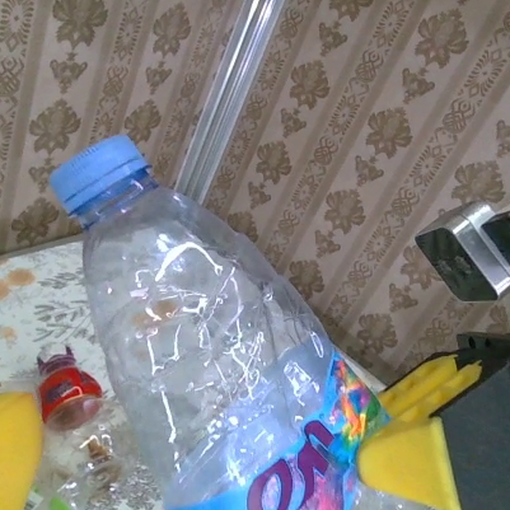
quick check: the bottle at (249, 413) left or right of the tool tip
Left.
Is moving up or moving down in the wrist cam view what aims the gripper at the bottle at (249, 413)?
Down.
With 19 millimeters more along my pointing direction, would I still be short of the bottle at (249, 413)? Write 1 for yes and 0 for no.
1
